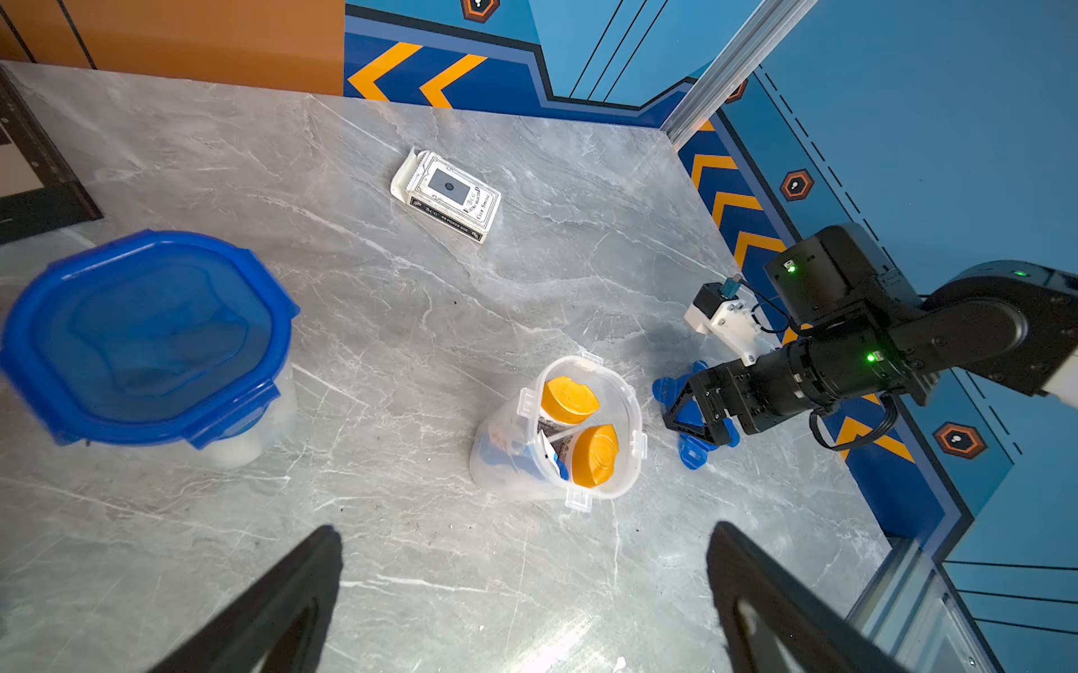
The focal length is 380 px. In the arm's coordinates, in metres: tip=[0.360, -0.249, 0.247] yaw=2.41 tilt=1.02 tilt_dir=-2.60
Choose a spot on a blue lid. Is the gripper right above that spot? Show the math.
Blue lid: pixel (147, 332)
Going straight down, the gripper lands at: (392, 542)
Gap right in the picture ≈ -0.124 m
Gap up in the picture ≈ 0.069 m
Picture right, in the arm's axes = (cos(yaw), sin(yaw)) = (cos(2.41), sin(2.41)) = (-0.744, 0.668)
Picture up, in the arm's axes = (-sin(yaw), cos(yaw)) = (-0.668, -0.744)
Move = gap right × picture right + gap up × picture up = -0.124 × (-0.744, 0.668) + 0.069 × (-0.668, -0.744) = (0.046, -0.134) m
New position = tip + move = (0.360, -0.249) + (0.046, -0.134) = (0.406, -0.383) m
Distance to move = √(0.046² + (-0.134)²) = 0.142 m
Lined up (within 0.02 m)? 0.142 ≥ 0.02, so no
